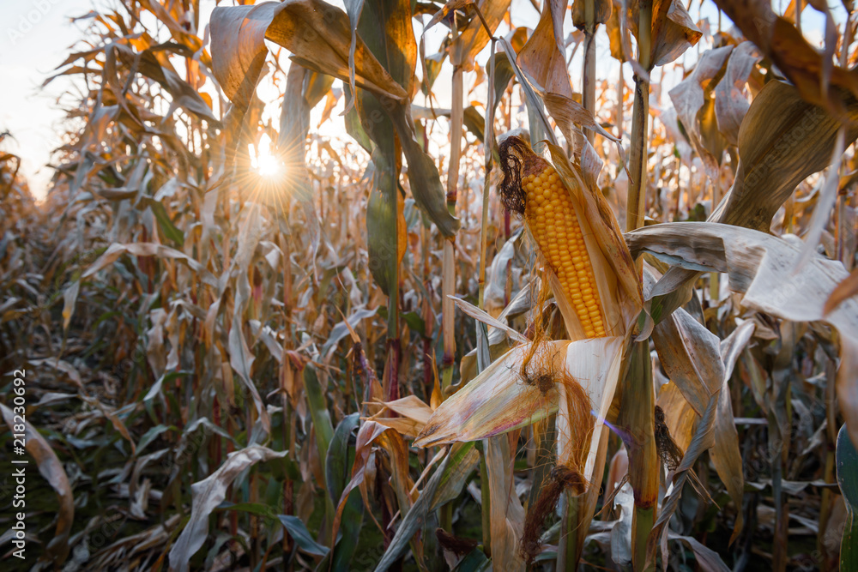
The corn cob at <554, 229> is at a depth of 42.3 cm.
